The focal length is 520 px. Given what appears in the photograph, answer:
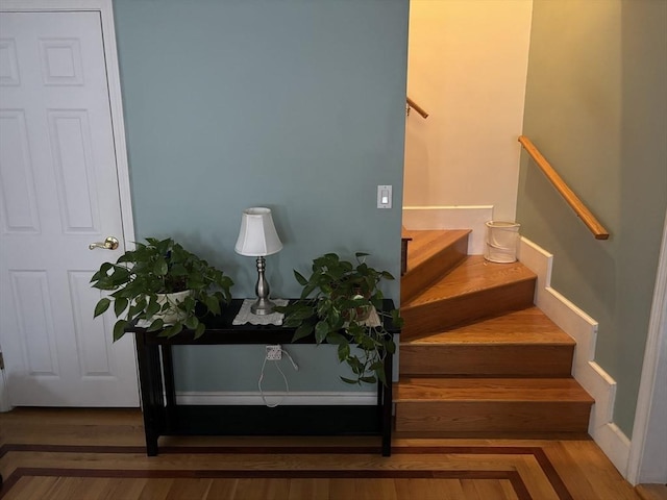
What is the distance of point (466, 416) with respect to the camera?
2.51 meters

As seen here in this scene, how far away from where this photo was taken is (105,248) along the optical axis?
2508 millimetres

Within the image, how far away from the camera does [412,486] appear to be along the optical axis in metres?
2.18

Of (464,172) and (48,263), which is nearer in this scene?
(48,263)

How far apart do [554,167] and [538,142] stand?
31cm

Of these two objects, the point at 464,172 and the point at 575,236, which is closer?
the point at 575,236

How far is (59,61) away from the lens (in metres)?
2.35

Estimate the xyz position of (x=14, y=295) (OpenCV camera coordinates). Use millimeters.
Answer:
(-1604, 228, 2605)

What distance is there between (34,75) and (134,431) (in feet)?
5.76

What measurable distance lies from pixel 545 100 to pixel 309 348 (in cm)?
206

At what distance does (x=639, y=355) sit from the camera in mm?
2143

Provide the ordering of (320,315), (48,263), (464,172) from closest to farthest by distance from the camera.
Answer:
(320,315), (48,263), (464,172)

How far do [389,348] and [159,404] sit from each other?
1.19 meters

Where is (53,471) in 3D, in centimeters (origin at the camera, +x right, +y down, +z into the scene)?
(-124, 99, 231)

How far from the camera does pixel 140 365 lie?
2291mm

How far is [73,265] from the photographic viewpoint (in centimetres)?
256

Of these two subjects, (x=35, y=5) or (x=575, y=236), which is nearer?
(x=35, y=5)

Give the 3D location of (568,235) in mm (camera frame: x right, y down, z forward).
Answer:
(1294, -77, 2857)

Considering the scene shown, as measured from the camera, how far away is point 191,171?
7.86ft

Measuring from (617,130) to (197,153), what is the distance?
6.26ft

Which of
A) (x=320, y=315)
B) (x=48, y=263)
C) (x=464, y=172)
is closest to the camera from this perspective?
(x=320, y=315)

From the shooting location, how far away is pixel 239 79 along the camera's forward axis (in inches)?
90.7

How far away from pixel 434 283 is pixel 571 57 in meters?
1.46
